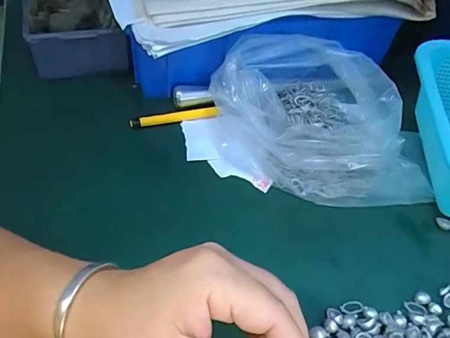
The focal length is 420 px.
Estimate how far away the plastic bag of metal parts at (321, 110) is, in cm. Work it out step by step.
Edges: (218, 139), (420, 140)
Physical size ≈ 18.0 cm
Size in the image = sqrt((420 - 218)^2 + (140 - 139)^2) = 202 px
Distance from the camera = focal length * physical size / size in the image = 420 * 18.0 / 202 = 37.4 cm
